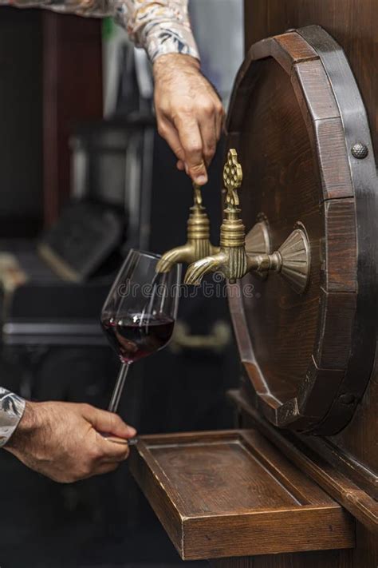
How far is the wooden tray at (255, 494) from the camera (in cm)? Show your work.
Edge pixels: (133, 449), (353, 544)
Physical span ~ 25.1 cm
Span in pixels = sqrt((353 - 133)**2 + (544 - 449)**2) = 240 px
Focal length ~ 1590 px
Distance from the camera = focal length * physical span / span in pixels = 1590 * 25.1 / 240 = 166.3 cm
